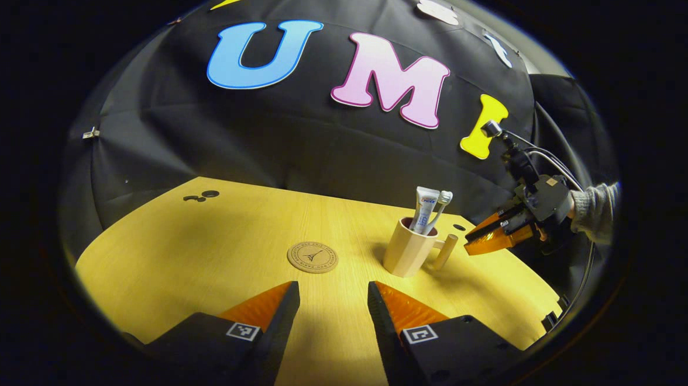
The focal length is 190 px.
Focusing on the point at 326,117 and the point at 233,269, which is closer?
the point at 233,269

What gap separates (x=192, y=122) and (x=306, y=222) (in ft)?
1.646

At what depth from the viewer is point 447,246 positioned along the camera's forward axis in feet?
0.995

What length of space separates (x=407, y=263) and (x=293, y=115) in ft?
1.580

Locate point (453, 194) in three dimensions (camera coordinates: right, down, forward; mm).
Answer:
(443, 3, 665)

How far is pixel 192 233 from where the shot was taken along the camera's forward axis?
0.834 feet

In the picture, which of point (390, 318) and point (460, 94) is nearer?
point (390, 318)

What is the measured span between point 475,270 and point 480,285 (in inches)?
2.68

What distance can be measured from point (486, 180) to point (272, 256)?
33.60 inches

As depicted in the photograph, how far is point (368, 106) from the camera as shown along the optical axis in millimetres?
472

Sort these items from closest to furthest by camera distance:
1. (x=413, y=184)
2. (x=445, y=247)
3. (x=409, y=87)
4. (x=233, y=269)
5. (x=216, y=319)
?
(x=216, y=319) → (x=233, y=269) → (x=445, y=247) → (x=409, y=87) → (x=413, y=184)

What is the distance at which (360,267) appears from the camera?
12.18 inches

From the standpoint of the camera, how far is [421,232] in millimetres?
295

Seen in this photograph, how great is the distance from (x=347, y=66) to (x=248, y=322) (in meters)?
0.583

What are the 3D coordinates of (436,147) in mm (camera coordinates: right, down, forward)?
(310, -176, 557)

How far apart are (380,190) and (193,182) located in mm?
632

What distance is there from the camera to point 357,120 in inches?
19.35

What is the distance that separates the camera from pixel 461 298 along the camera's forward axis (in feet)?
0.829

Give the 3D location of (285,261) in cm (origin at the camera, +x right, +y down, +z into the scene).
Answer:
(-9.6, 12.6, 27.6)

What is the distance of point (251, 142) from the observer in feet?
1.613

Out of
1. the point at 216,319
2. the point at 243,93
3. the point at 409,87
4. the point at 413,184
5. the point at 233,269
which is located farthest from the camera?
the point at 413,184

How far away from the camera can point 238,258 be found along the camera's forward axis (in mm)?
244

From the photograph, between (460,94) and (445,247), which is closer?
(445,247)
